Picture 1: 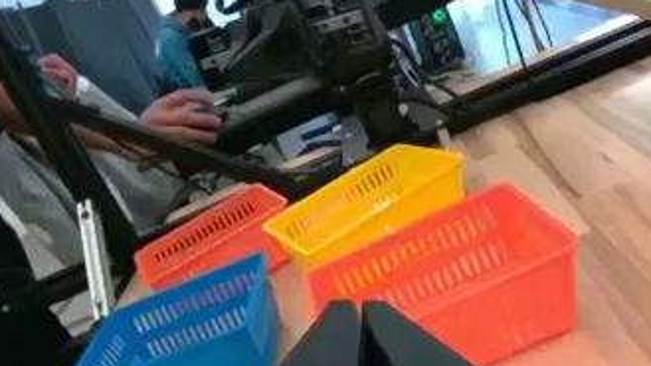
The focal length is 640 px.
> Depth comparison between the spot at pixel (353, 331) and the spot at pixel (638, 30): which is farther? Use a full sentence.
Checking the spot at pixel (353, 331) against the spot at pixel (638, 30), the farther from the camera turns out to be the spot at pixel (638, 30).
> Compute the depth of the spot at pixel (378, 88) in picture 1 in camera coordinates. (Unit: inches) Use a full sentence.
The range from the camera to the spot at pixel (378, 88) in picture 1 is 29.0 inches.
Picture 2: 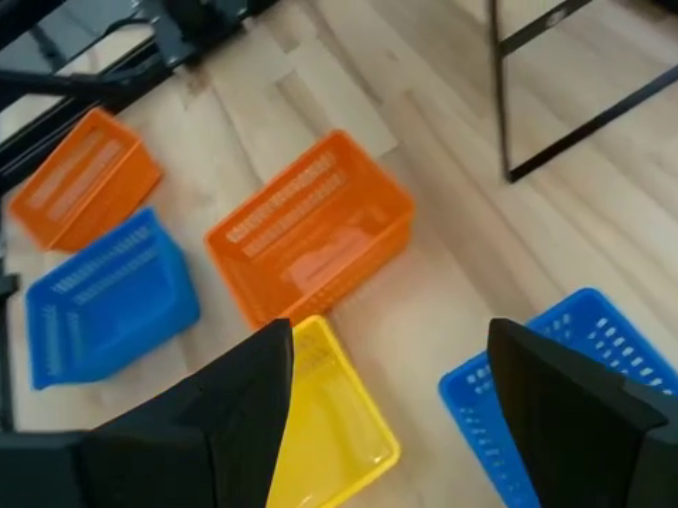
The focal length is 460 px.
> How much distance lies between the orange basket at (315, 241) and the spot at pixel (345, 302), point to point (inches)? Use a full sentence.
distance from the orange basket at (315, 241) to the spot at pixel (345, 302) is roughly 2.7 inches
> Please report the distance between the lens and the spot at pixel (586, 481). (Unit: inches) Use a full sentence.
From the viewpoint of this photo, the spot at pixel (586, 481) is 2.7 inches away.
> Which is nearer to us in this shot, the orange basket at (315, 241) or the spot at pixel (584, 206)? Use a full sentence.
Comparing how far the orange basket at (315, 241) and the spot at pixel (584, 206) are from the camera, the nearer is the spot at pixel (584, 206).
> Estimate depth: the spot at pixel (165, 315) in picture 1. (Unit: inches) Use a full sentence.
The camera sees the spot at pixel (165, 315) in picture 1 at a depth of 21.1 inches.
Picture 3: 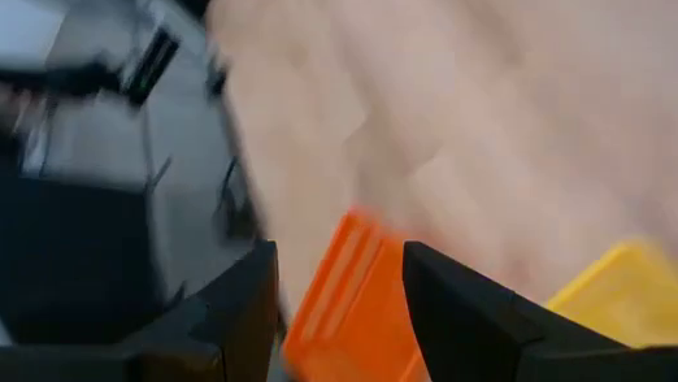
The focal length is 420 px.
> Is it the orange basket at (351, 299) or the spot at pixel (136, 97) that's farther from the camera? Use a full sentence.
Ranking the orange basket at (351, 299) and the spot at pixel (136, 97) by depth, the farther comes out as the spot at pixel (136, 97).
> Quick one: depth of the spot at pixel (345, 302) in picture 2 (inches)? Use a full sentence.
As far as I can tell, the spot at pixel (345, 302) in picture 2 is 15.2 inches from the camera.
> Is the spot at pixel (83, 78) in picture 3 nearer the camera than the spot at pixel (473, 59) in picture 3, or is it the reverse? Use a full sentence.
Of the spot at pixel (473, 59) in picture 3 and the spot at pixel (83, 78) in picture 3, the one nearer the lens is the spot at pixel (473, 59) in picture 3.
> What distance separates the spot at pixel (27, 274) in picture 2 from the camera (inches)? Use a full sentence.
From where the picture was taken, the spot at pixel (27, 274) in picture 2 is about 21.8 inches away.
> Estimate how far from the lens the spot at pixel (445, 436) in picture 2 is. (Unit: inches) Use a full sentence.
As far as I can tell, the spot at pixel (445, 436) in picture 2 is 12.5 inches from the camera.
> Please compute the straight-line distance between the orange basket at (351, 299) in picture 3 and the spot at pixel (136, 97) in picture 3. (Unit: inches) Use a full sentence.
The segment joining the orange basket at (351, 299) in picture 3 and the spot at pixel (136, 97) in picture 3 has a length of 26.3 inches.
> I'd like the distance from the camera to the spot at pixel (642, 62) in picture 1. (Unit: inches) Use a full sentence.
As far as I can tell, the spot at pixel (642, 62) in picture 1 is 27.4 inches from the camera.
